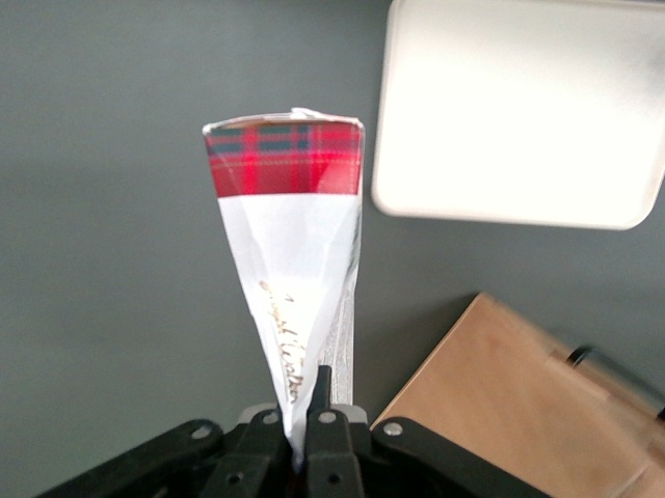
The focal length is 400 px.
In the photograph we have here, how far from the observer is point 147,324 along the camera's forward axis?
1.896ft

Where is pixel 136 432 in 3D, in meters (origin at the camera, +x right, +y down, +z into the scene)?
(-0.318, 0.285, 0.641)

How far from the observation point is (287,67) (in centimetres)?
47.3

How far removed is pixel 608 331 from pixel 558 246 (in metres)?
0.171

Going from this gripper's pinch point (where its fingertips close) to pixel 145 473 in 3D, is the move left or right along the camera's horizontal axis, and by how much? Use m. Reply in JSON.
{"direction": "left", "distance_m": 0.032}

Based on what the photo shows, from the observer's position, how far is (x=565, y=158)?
1.689ft

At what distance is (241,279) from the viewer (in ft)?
0.396

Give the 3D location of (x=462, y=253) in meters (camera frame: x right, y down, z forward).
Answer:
(0.176, -0.001, 0.556)

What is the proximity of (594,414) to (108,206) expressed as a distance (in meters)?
0.576

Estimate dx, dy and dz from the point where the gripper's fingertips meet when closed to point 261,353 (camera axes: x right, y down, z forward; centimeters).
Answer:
(-9.8, 9.5, 43.7)

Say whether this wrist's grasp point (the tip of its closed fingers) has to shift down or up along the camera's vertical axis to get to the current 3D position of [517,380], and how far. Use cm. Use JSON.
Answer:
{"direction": "down", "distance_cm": 7.9}

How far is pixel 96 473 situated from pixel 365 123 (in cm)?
46.5

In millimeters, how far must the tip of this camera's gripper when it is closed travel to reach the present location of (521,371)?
337

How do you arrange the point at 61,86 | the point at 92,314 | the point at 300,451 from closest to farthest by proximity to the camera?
the point at 300,451
the point at 61,86
the point at 92,314

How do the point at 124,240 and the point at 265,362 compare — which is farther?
the point at 265,362

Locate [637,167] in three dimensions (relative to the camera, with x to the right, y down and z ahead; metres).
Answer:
(0.394, -0.114, 0.523)

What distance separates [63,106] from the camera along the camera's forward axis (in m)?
0.479

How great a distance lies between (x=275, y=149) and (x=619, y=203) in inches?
22.78

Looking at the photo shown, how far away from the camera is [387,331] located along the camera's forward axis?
1.949 feet

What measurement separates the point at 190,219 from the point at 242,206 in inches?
17.35

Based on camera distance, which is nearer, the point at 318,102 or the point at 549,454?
the point at 549,454

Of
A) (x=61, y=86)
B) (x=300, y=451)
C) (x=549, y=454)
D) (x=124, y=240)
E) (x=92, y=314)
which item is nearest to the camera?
(x=300, y=451)

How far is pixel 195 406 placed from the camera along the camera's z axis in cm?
62.7

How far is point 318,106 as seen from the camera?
488 mm

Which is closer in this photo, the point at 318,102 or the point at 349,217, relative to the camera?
the point at 349,217

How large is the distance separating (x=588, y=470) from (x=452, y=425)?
176 mm

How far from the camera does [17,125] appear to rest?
0.484 metres
